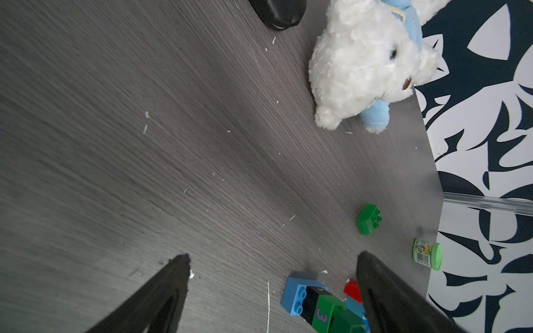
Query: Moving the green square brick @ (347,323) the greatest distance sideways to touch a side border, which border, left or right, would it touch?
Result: Left
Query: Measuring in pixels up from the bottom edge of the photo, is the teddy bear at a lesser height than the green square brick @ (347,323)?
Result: No
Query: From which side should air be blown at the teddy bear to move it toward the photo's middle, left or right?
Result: Right
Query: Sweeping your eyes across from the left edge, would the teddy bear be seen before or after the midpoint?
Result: After
